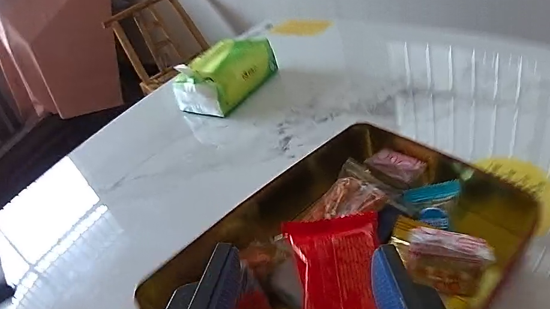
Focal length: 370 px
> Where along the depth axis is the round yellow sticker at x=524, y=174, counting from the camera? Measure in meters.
0.29
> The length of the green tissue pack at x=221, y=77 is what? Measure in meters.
0.16
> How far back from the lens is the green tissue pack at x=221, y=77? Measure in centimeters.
48
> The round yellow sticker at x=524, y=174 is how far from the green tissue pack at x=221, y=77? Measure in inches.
15
